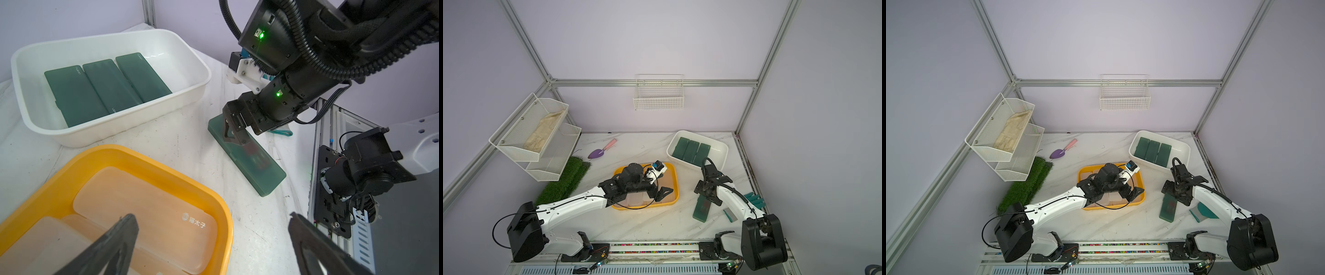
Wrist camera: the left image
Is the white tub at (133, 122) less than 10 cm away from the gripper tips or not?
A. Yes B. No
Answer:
B. No
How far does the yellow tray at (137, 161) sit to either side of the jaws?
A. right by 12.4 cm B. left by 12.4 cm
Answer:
B. left by 12.4 cm
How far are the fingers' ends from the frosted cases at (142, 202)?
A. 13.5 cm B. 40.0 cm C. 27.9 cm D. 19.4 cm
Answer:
D. 19.4 cm
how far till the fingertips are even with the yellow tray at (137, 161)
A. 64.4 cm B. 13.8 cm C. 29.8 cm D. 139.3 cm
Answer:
B. 13.8 cm
